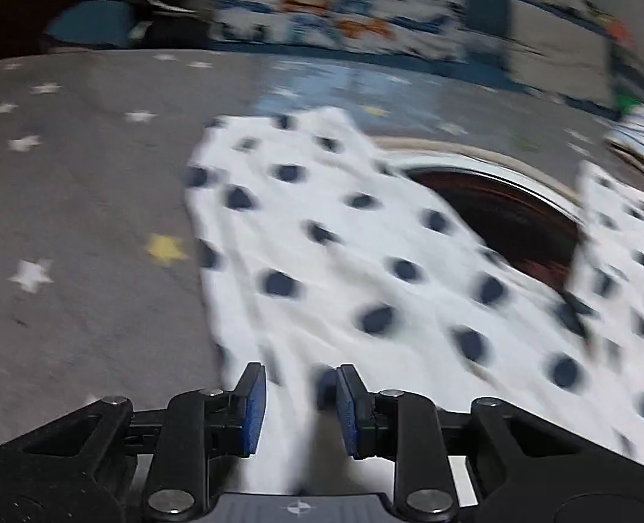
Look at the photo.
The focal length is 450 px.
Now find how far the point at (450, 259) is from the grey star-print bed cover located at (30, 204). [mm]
262 mm.
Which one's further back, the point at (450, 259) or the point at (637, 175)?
The point at (637, 175).
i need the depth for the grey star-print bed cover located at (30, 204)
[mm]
236 mm.
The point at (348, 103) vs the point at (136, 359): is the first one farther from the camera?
Yes.
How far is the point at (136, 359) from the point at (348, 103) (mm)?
309 mm.
